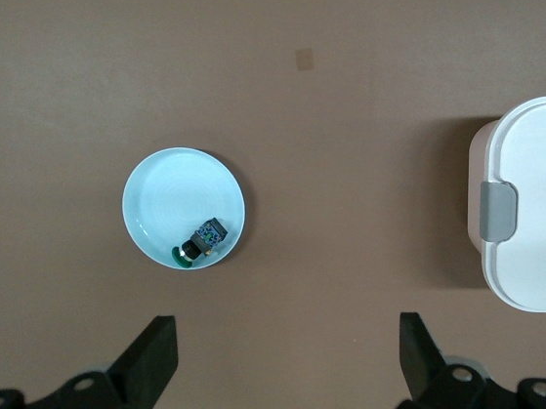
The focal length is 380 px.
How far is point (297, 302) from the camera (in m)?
0.588
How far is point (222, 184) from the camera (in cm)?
56.5
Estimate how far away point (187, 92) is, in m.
0.553
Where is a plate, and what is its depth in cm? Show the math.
Position in the image: (180, 194)
Edge pixels: (155, 152), (211, 265)
Size in the image = √((211 - 155)² + (265 - 152)²) = 126 px
True size ≈ 18.6 cm
Depth = focal length · true size / size in the image = 380 · 18.6 / 126 = 56.1 cm
